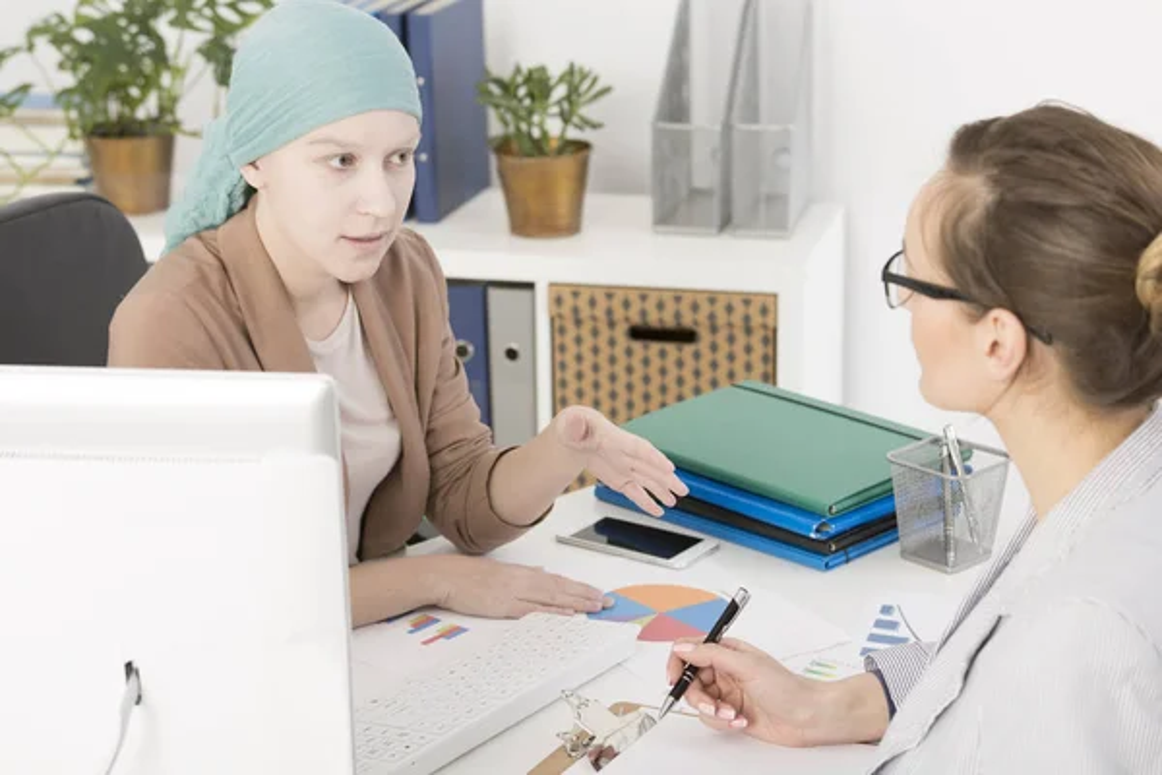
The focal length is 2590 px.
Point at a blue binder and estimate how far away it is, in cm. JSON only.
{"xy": [756, 539], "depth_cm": 263.4}
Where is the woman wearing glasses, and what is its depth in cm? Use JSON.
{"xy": [1075, 444], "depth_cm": 209.1}
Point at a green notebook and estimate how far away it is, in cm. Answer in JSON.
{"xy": [781, 444], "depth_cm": 272.2}
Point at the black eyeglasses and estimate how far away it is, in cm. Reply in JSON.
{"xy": [922, 287], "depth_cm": 214.3}
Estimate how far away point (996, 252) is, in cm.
207.1
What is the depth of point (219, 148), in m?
2.658
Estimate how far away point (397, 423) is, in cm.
274.4
